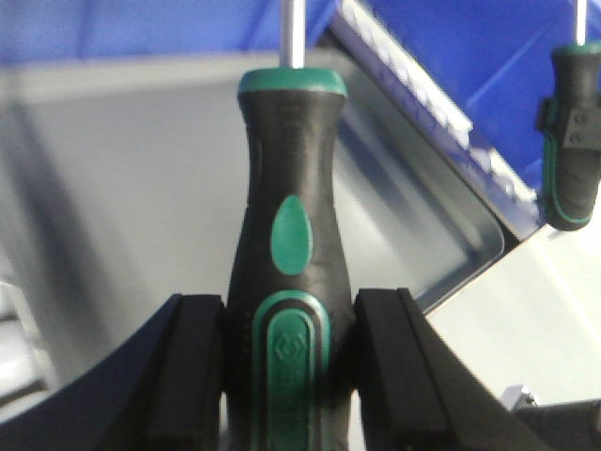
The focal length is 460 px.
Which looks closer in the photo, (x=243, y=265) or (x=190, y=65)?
(x=243, y=265)

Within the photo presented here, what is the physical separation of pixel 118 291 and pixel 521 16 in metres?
0.467

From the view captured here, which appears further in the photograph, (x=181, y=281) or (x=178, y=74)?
(x=178, y=74)

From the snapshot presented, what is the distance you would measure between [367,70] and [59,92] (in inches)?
11.31

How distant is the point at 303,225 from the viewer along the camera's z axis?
101 mm

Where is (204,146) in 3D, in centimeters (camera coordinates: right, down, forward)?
(-6.2, -4.3, 33.1)

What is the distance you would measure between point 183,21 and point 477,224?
288 millimetres

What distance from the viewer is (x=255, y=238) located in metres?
0.103

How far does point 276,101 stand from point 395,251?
0.271 m

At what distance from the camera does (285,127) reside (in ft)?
0.334

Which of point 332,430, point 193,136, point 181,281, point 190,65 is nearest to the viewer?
point 332,430

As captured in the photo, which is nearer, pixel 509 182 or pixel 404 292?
pixel 404 292

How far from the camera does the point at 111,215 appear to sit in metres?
0.267

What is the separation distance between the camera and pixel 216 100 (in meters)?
0.368

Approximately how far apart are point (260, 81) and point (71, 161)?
8.44 inches

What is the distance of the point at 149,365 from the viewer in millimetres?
83

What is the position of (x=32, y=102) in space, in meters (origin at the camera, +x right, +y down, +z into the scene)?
(-0.161, -0.065, 0.292)

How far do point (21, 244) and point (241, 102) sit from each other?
183 mm

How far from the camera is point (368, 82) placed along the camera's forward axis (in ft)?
1.510

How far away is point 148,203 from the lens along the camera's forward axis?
28.2 cm

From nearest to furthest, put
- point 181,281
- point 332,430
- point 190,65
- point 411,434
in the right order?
point 411,434 → point 332,430 → point 181,281 → point 190,65

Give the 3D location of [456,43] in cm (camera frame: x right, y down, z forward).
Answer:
(19.1, -18.8, 53.9)

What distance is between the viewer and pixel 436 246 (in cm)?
37.4
